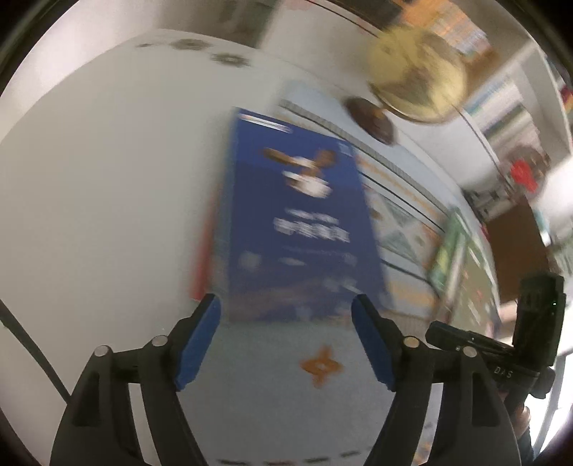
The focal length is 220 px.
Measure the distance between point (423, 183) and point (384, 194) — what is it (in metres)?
0.185

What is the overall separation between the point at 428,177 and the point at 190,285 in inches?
20.65

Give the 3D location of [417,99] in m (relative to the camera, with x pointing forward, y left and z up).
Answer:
(0.255, -0.217, 0.225)

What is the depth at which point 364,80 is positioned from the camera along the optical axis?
1.278 ft

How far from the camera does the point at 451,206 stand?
437 millimetres

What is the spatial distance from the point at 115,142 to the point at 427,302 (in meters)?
0.435

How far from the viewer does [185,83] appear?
23.4 cm

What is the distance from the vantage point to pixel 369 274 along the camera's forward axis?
20.6 cm

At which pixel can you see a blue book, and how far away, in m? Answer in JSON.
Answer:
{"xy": [301, 229], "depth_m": 0.196}

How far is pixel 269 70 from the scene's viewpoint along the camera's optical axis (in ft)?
1.088

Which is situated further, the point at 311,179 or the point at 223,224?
the point at 311,179

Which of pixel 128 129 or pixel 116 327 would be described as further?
pixel 128 129

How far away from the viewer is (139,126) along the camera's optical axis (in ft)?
0.594

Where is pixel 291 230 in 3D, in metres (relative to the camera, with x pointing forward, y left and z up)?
(0.191, -0.006, 0.007)

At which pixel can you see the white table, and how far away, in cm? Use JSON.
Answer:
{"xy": [107, 179], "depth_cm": 14.9}

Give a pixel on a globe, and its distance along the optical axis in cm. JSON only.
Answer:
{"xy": [419, 78], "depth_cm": 21.9}

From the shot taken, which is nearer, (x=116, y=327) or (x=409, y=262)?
(x=116, y=327)

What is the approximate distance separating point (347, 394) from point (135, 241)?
0.229 m

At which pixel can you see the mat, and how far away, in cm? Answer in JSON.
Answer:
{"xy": [322, 366], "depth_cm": 16.7}

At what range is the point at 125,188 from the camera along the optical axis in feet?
0.507

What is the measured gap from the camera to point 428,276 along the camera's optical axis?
0.908 ft
